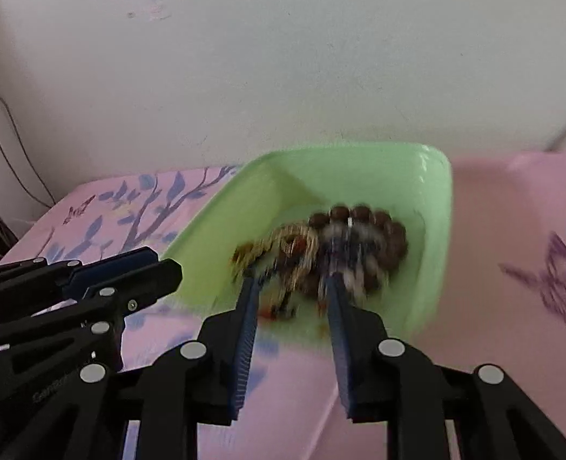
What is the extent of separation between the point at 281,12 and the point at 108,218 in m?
0.346

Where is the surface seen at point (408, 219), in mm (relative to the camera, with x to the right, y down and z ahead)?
(97, -7, 244)

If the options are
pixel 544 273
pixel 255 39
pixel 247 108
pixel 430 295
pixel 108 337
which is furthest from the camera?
pixel 247 108

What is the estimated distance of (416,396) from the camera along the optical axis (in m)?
0.062

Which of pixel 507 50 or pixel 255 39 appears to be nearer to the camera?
pixel 507 50

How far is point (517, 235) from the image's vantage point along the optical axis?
0.195 meters

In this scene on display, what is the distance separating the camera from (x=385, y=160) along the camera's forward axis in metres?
0.243

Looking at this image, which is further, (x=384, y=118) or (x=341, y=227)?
(x=384, y=118)

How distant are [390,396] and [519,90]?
10.20 inches

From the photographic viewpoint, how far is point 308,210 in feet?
0.960

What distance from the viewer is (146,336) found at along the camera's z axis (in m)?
0.237

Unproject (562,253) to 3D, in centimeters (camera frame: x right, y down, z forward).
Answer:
(19.3, 2.1, 16.9)

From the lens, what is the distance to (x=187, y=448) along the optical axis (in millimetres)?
50

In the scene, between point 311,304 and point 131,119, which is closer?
point 311,304

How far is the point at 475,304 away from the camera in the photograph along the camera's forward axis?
174 mm

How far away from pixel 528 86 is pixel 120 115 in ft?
1.546

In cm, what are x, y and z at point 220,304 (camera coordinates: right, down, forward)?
(-4.6, 5.4, 23.6)

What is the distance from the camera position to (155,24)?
278 millimetres

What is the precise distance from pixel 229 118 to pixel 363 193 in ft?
0.559

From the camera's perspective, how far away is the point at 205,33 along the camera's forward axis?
271 mm

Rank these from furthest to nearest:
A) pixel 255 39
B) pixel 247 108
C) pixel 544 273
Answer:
pixel 247 108 > pixel 255 39 > pixel 544 273

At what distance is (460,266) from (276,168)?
176mm

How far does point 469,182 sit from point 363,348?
0.227 m
